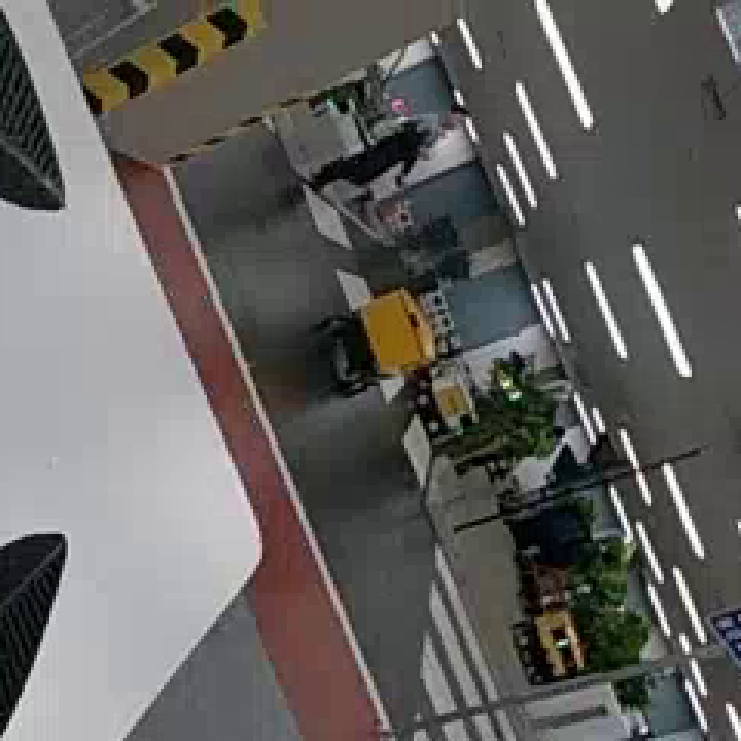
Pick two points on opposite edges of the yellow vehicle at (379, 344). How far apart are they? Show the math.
Physical size ~ 54.5 cm
Edge pixels: (363, 306), (392, 375)
Size in pixels = sqrt((392 - 363)**2 + (375 - 306)**2) = 75 px
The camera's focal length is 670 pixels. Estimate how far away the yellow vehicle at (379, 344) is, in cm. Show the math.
Distance = focal length * physical size / size in pixels = 670 * 54.5 / 75 = 486.9 cm
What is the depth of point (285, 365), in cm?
399.0
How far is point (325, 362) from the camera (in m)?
5.00
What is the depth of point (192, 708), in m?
1.85
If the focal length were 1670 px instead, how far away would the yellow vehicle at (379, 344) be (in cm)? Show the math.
Distance = focal length * physical size / size in pixels = 1670 * 54.5 / 75 = 1213.5 cm
